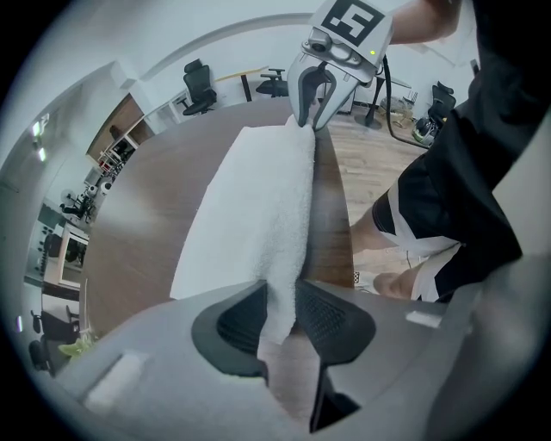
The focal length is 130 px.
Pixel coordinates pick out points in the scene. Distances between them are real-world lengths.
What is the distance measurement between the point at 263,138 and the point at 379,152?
1.651 metres

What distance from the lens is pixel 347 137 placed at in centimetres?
131.0

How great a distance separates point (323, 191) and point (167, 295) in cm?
22.7

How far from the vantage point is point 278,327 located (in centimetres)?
10.1

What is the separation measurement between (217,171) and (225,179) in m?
0.028

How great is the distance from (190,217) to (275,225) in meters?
0.119

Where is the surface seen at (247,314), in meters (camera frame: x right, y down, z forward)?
(-0.020, 0.065, 0.072)

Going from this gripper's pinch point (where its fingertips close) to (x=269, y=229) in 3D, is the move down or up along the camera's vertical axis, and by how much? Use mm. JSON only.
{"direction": "up", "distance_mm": 41}

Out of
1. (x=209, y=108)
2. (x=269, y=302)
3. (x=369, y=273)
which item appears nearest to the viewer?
(x=269, y=302)

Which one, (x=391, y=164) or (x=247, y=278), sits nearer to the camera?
(x=247, y=278)

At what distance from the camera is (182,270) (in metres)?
0.125

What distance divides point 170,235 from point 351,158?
1488mm

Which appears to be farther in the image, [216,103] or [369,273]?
[216,103]

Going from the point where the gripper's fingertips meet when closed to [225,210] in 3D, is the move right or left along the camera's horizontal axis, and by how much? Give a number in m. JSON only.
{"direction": "left", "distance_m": 0.068}

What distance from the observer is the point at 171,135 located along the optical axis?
0.317 metres

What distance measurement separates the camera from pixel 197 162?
209 mm

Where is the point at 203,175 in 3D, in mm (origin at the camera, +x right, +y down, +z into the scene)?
(-119, -67, 189)

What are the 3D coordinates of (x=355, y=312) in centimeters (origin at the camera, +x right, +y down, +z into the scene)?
(3.7, 4.6, 4.8)

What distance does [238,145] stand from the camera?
203mm

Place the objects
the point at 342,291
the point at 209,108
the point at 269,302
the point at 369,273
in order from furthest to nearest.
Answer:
the point at 209,108
the point at 369,273
the point at 269,302
the point at 342,291

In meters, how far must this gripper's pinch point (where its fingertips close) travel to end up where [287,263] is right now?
0.012

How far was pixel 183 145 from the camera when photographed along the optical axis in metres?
0.255

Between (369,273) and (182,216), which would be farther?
(369,273)

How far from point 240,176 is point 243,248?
0.320 feet

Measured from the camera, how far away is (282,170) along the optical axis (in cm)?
14.8

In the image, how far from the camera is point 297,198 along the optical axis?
134mm

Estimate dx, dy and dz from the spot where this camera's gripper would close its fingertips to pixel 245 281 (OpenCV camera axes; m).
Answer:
(-0.038, 0.008, 0.003)
